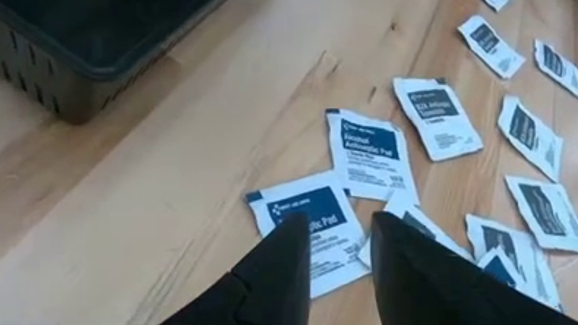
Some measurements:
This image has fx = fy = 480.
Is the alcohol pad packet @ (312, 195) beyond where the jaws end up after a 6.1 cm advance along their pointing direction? Yep
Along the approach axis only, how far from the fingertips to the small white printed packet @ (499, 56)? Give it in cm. The small white printed packet @ (499, 56): 28.6 cm.
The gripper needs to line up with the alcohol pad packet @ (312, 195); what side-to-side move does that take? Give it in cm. Best guess: 0.5 cm to the left.
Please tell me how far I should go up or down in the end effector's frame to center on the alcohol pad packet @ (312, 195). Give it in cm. Move the gripper 3.7 cm down.
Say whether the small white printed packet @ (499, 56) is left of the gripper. Nope
